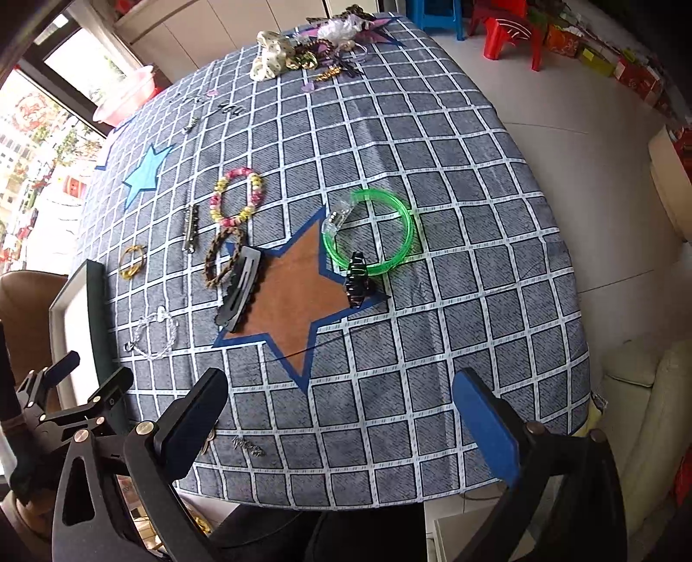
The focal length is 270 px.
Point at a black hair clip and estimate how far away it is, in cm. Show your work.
Pixel: (359, 285)
Edge pixels: (350, 258), (363, 301)
Span in the image = sqrt((363 - 350)^2 + (301 - 258)^2) = 45 px
Real span: about 3.5 cm
Distance from the camera = focal length * real span / span in the image = 270 * 3.5 / 45 = 21.0 cm
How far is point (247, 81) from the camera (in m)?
0.307
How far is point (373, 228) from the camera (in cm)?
22.7
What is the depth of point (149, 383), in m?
0.247
